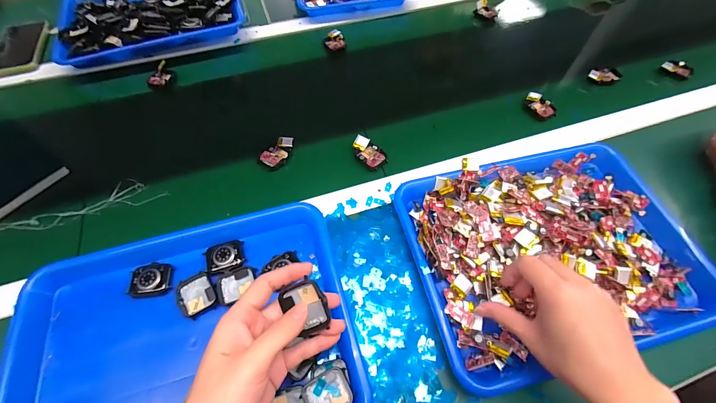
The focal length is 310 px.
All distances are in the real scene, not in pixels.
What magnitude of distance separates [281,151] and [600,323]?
413mm

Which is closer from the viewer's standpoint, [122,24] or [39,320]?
[39,320]

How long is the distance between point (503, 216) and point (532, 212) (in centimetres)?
3.4

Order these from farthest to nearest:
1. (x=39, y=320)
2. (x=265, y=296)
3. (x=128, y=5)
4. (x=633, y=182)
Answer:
(x=128, y=5) → (x=633, y=182) → (x=39, y=320) → (x=265, y=296)

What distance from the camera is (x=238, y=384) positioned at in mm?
200

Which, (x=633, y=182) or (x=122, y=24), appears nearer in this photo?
(x=633, y=182)

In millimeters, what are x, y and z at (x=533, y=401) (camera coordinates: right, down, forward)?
(181, 205, 315)

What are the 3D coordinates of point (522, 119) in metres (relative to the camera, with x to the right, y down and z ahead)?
(0.275, -0.137, 0.511)

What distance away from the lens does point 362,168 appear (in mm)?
455

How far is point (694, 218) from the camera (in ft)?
1.418

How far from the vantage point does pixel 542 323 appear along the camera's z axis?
26.7 centimetres

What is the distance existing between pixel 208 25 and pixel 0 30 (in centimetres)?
47.8

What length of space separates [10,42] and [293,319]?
0.919 metres

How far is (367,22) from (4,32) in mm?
766

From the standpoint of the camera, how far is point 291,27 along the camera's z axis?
0.624 metres

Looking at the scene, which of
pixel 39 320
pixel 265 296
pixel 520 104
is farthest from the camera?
pixel 520 104

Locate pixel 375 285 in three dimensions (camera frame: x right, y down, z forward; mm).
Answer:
(21, 100, 362)

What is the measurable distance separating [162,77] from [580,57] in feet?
3.879

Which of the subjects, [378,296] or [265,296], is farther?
[378,296]

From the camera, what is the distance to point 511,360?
1.045ft

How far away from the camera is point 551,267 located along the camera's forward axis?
27.5cm

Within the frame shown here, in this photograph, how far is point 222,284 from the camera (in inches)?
13.91

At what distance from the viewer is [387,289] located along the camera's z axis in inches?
14.21
